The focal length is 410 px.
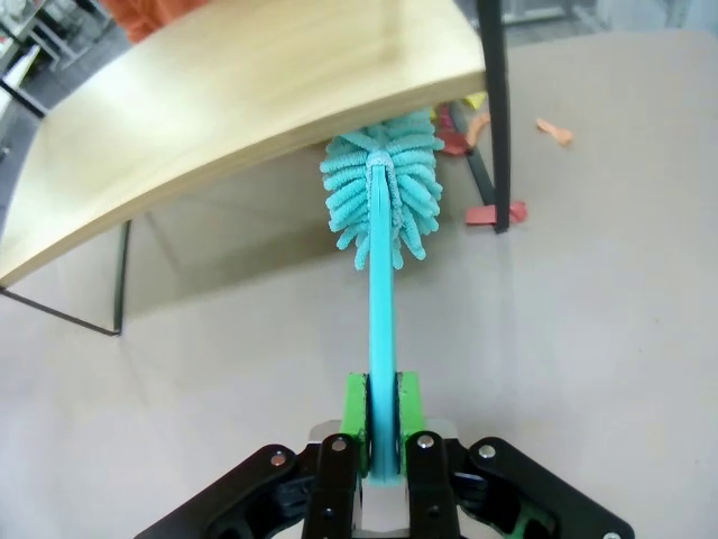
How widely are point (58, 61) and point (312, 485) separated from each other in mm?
5462

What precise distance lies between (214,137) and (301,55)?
6.6 centimetres

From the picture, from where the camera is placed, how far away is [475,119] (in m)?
0.339

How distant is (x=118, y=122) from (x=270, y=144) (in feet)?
0.498

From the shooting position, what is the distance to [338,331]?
316 millimetres

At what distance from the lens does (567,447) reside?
23.8 cm

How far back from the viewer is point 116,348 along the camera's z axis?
0.384 m

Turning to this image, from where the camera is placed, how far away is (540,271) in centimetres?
28.4

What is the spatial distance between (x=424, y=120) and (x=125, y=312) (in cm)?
36.7

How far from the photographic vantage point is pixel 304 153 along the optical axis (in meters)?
0.388

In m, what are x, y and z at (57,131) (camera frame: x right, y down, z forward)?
(-0.278, -0.137, 0.285)

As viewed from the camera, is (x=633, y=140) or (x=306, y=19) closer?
(x=306, y=19)

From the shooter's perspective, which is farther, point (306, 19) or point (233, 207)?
point (233, 207)

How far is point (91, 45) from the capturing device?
305.3cm

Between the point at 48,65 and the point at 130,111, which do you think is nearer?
the point at 130,111

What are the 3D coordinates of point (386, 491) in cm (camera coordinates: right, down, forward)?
(2.1, 15.1, 26.4)

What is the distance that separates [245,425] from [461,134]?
0.312 meters

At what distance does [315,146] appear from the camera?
38.6 cm

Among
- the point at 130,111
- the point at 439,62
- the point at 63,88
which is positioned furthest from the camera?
the point at 63,88

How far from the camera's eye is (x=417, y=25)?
181mm

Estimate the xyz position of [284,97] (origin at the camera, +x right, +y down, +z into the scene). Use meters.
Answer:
(-0.037, -0.092, 0.189)

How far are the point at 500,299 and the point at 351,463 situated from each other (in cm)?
21.9

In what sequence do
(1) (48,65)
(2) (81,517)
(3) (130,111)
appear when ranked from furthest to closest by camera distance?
1. (1) (48,65)
2. (2) (81,517)
3. (3) (130,111)
